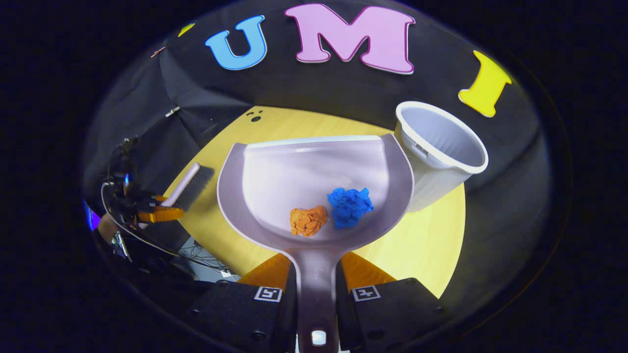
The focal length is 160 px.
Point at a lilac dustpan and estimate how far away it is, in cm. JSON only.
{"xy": [280, 177], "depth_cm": 16.1}
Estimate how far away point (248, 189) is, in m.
0.158
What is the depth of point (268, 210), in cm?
14.9
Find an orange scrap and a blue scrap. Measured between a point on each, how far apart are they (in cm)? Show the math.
Orange scrap: at (308, 219), depth ≈ 14.2 cm
Blue scrap: at (350, 201), depth ≈ 14.6 cm
Offset in the image plane ≈ 4.4 cm
Depth offset = 14.6 - 14.2 = 0.4 cm
Distance = √(offset in the image plane² + depth offset²) = √(4.4² + 0.4²) = 4.4 cm
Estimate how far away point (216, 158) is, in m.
0.525
